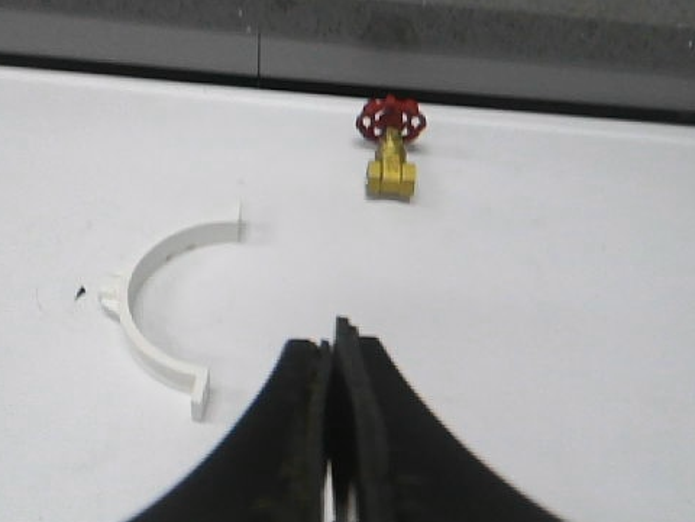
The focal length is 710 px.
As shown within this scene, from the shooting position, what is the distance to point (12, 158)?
0.496 metres

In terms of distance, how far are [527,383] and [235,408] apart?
0.165m

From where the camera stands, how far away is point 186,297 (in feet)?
1.414

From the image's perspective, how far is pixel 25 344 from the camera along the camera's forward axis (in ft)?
1.306

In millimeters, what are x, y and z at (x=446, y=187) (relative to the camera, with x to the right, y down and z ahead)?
(73, -54, 520)

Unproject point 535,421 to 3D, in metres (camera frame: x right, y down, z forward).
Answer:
(0.102, 0.087, 0.397)

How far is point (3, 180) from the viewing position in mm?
481

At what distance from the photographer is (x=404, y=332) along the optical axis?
42.9 centimetres

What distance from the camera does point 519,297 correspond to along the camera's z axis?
1.492ft

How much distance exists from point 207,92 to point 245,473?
529mm

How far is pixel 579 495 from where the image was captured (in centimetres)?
37.1

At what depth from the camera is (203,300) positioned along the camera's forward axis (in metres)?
0.430

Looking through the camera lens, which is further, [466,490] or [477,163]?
[477,163]

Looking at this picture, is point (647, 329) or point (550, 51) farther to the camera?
point (550, 51)

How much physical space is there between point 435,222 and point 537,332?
0.105m

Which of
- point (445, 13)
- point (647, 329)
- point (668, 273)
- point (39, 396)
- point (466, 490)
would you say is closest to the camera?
point (466, 490)

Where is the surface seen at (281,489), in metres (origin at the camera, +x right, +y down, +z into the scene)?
(-0.007, 0.024, 0.076)

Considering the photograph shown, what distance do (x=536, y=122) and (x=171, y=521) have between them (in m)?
0.558

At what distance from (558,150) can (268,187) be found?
9.12 inches

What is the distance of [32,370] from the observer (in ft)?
1.274

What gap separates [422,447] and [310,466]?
0.046 ft

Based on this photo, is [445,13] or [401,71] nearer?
[445,13]

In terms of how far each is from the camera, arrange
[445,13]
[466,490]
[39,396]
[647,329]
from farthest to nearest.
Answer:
[445,13]
[647,329]
[39,396]
[466,490]
